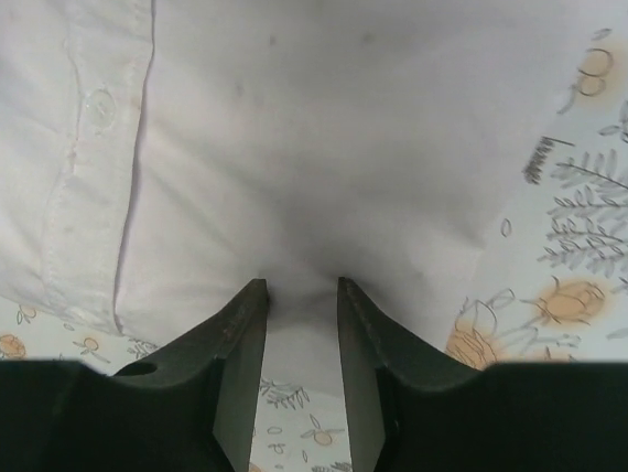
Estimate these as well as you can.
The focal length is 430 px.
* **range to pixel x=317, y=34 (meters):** 0.129
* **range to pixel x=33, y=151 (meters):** 0.159
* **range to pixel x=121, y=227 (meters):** 0.167
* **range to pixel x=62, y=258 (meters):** 0.172
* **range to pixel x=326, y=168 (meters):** 0.150
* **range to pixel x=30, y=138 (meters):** 0.157
